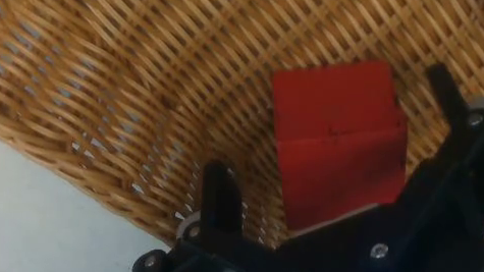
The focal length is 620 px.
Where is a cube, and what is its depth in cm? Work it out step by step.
Location: (336, 142)
Edges: (277, 153), (407, 138)
Size in the image = sqrt((407 - 277)**2 + (153 - 138)**2) = 131 px
Actual size ~ 4.9 cm
Depth = focal length * actual size / size in the image = 620 * 4.9 / 131 = 23.2 cm
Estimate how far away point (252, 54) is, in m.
0.267
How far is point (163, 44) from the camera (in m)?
0.261
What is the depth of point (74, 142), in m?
0.250
